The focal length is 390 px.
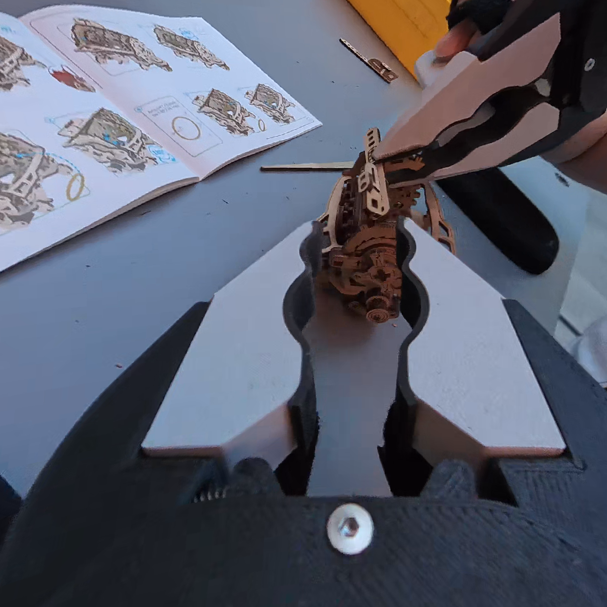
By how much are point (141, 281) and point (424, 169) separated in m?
0.15

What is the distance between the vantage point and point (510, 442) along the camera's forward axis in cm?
6.2

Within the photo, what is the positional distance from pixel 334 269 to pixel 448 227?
68mm

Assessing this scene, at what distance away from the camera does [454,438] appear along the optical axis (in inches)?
2.58

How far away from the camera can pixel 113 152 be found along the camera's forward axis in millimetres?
208

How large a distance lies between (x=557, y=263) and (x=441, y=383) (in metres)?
0.43

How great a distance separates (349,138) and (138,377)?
31.7 centimetres

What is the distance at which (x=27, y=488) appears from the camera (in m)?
0.14

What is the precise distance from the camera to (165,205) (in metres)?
0.22

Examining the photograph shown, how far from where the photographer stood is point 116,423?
0.250ft

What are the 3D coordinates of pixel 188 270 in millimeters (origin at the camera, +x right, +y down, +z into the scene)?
(-55, -18, 204)

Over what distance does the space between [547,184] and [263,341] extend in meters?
0.64

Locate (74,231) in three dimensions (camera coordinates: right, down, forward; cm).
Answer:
(-9.6, -3.3, 18.3)

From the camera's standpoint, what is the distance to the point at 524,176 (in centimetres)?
51.6

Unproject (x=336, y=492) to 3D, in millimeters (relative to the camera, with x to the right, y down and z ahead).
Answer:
(16, 80, 179)

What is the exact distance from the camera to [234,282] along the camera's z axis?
0.10 metres

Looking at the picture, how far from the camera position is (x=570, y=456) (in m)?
0.06
